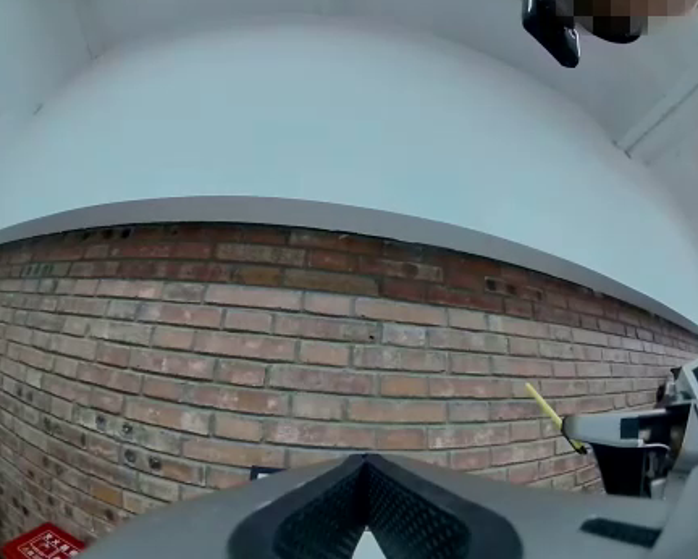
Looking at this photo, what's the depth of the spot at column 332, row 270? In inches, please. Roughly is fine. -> about 23 in
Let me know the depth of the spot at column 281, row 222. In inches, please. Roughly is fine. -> about 23 in
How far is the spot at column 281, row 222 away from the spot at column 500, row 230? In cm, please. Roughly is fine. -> about 52 cm
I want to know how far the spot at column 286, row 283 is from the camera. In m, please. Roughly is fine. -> about 0.57 m
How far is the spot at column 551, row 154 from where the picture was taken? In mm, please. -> about 736 mm
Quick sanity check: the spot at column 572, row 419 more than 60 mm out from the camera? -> yes
